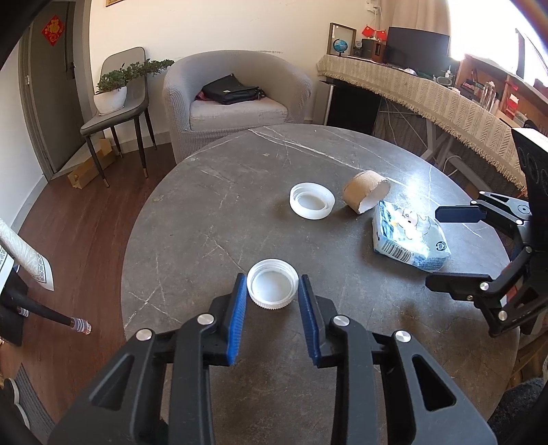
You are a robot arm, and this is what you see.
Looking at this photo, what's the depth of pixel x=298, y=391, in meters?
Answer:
about 0.088 meters
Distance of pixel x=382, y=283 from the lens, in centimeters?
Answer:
about 13.7 centimeters
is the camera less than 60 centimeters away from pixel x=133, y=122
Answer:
nope
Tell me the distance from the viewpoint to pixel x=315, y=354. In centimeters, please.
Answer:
about 6.5 centimeters
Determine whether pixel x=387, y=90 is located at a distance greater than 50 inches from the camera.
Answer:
nope
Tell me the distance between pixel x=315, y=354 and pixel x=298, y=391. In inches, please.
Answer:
about 1.9 inches
